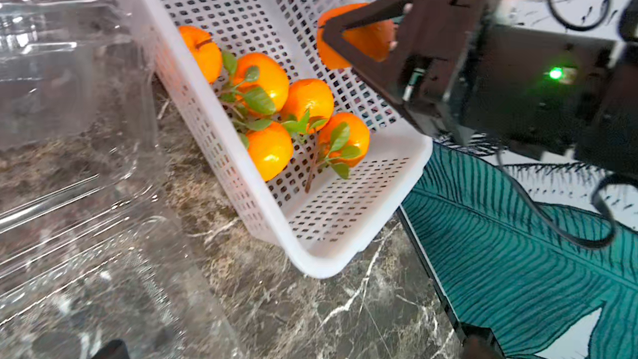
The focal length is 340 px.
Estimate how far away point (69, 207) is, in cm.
26.0
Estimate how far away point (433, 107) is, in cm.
16.5
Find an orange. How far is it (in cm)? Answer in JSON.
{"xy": [269, 143], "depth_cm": 31.5}
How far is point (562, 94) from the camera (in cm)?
14.8
